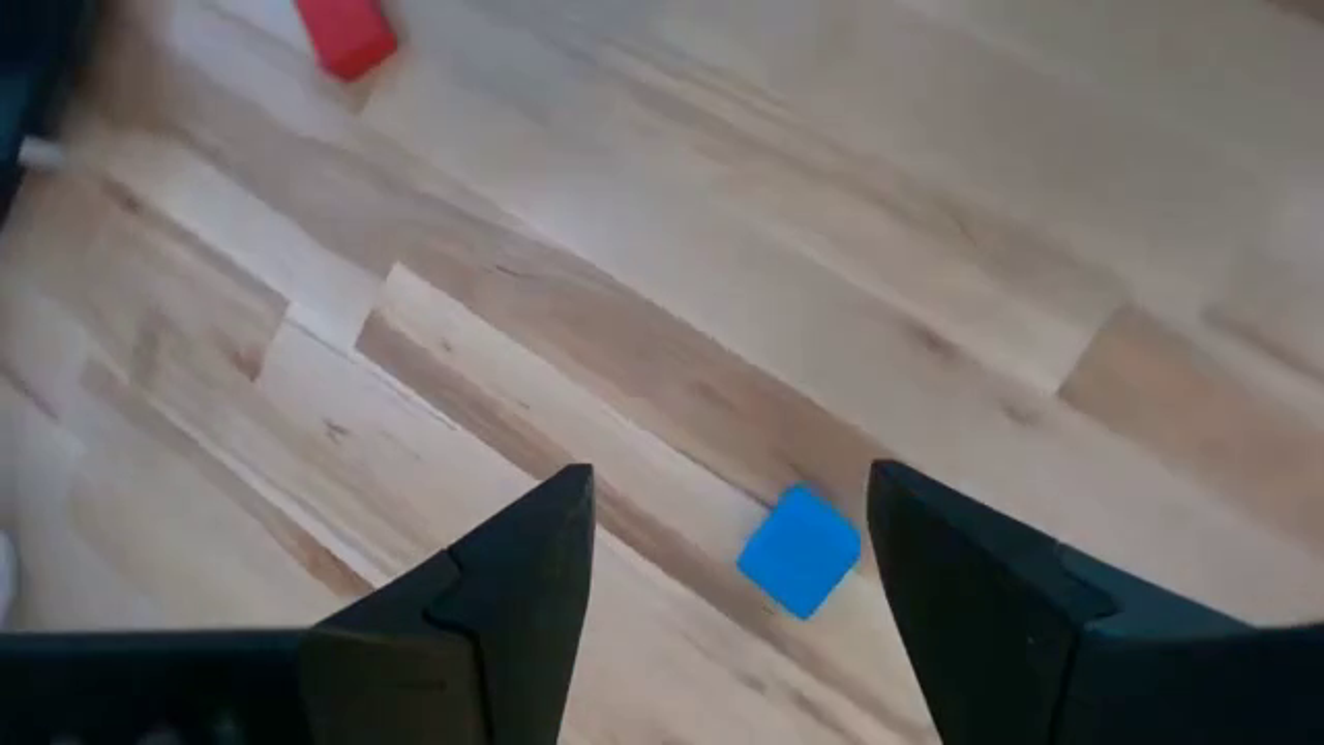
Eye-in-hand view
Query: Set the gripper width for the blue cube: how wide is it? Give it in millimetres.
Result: 30 mm
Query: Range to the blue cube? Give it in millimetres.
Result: 220 mm
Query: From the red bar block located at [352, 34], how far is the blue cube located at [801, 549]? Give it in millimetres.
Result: 271 mm
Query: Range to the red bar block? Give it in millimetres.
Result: 277 mm
